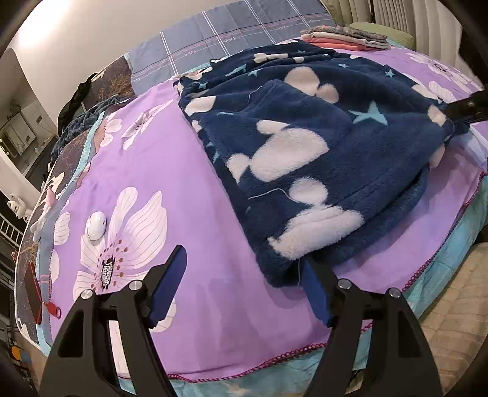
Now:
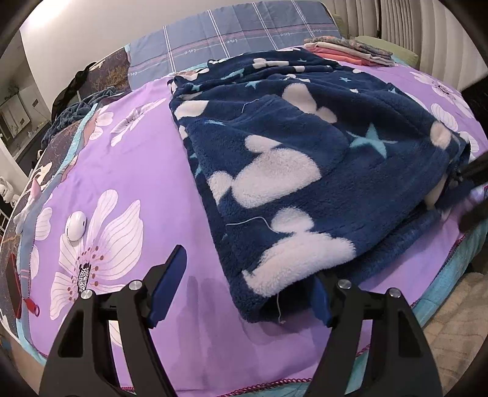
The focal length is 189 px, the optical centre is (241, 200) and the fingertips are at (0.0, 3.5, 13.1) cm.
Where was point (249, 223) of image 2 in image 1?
[269, 195]
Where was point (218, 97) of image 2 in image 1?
[225, 91]
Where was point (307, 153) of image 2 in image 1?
[314, 130]
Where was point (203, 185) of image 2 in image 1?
[222, 168]
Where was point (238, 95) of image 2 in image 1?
[242, 84]
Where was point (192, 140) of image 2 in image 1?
[207, 130]
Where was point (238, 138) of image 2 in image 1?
[251, 124]
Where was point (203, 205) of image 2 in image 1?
[223, 186]
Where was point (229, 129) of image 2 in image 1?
[241, 117]
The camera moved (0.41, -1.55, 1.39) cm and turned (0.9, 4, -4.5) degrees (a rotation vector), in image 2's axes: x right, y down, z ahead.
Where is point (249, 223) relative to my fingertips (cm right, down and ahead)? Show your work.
Match in image 1: (269, 195)
Lens distortion: small
Without the rotation = (269, 195) rotated by (-0.9, -4, 4.5) degrees = (256, 200)
Parallax in y = 200 − 223 = -23 px
Pixels from centre = 200 − 200 = 0 px
Depth = (focal length × move down − pixels from centre × move ahead) / parallax = (189 × (-1.55) − 0 × 1.39) / (-23) = (-292.95 − 0) / (-23) = -292.95 / (-23) = 12.7 cm
Right of the camera = (x − centre x) × depth / focal length = (249 − 241) × 12.7 / 189 = 0.5 cm
Down from the camera = (y − centre y) × depth / focal length = (223 − 200) × 12.7 / 189 = 1.5 cm
From the fingertips = (right, down, depth) − fingertips = (0.5, 1.5, 12.7) − (0.0, 3.5, 13.1) = (0.5, -2.0, -0.4) cm
Would the fingertips close on that exact spot? no
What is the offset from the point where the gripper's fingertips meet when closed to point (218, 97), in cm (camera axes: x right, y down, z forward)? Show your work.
Match in image 1: (225, 91)
Lens distortion: too large to triangulate
Estimated depth ≈ 27.1 cm
Right of the camera ≈ -3.8 cm
Down from the camera ≈ -16.5 cm
From the fingertips = (right, down, depth) − fingertips = (-3.8, -16.5, 27.1) − (0.0, 3.5, 13.1) = (-3.8, -20.0, 14.0) cm
Would the fingertips close on that exact spot? no
